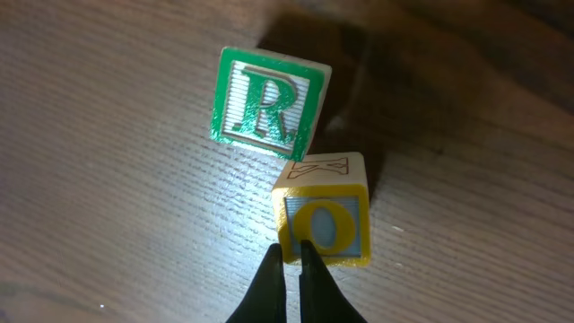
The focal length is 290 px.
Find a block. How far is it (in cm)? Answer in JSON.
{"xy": [272, 83], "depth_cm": 8.1}
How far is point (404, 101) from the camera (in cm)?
10.3
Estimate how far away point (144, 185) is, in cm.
13.8
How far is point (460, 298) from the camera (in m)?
0.123
